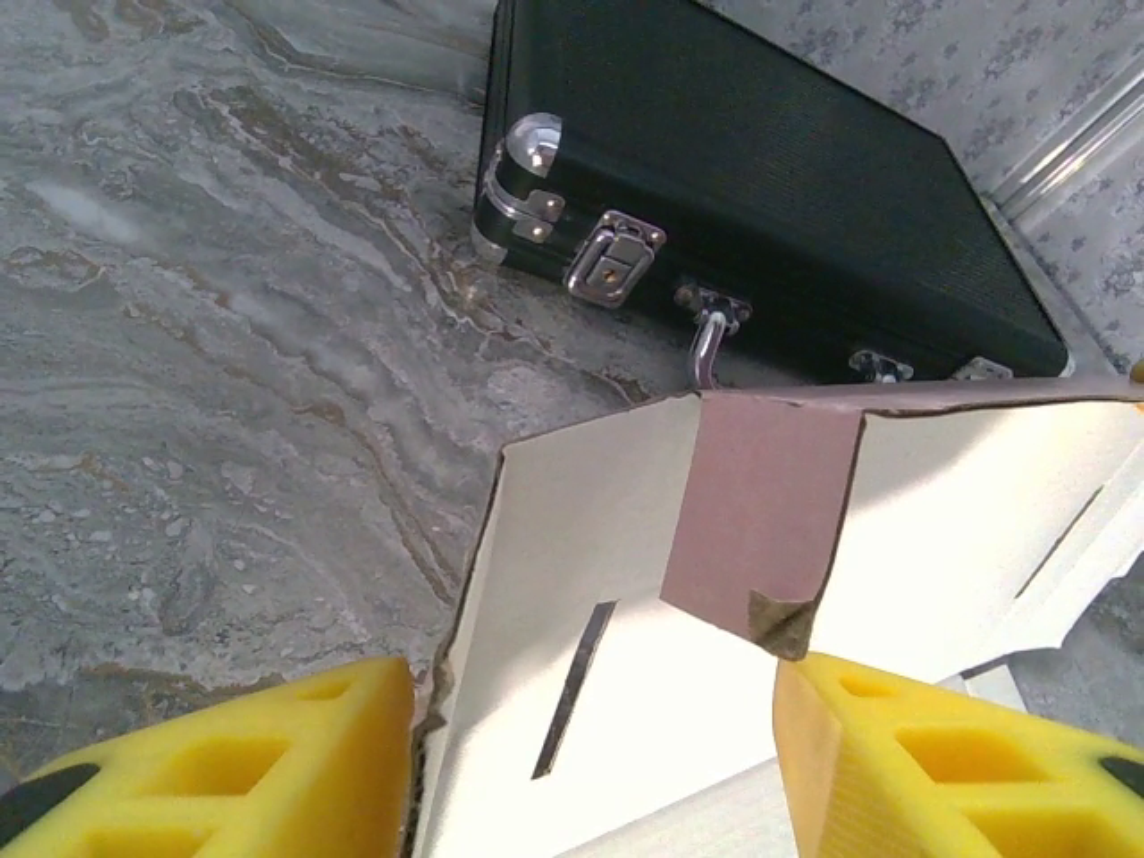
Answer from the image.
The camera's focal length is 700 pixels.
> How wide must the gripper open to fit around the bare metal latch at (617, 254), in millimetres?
26 mm.
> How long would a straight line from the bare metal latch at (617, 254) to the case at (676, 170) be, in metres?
0.039 m.
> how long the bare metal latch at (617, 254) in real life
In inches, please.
1.5 in.
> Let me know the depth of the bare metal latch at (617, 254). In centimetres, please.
26.5 cm.
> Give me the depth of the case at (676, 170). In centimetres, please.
26.4 cm.
